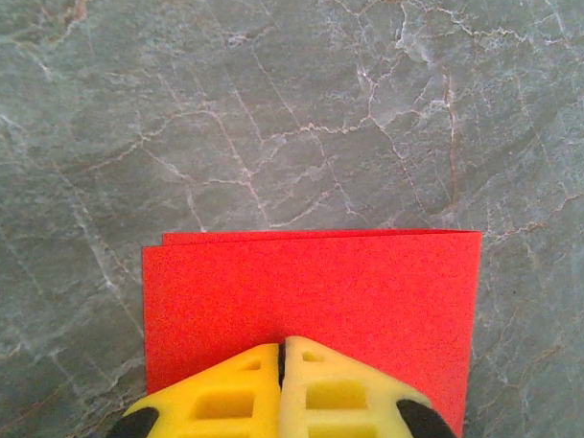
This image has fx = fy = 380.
point [371, 265] distance from viewpoint: 10 centimetres
point [553, 57] observed depth: 15 centimetres
estimated depth of point [105, 277]: 7 centimetres
depth at point [236, 228]: 9 centimetres
depth at point [169, 68]: 8 centimetres
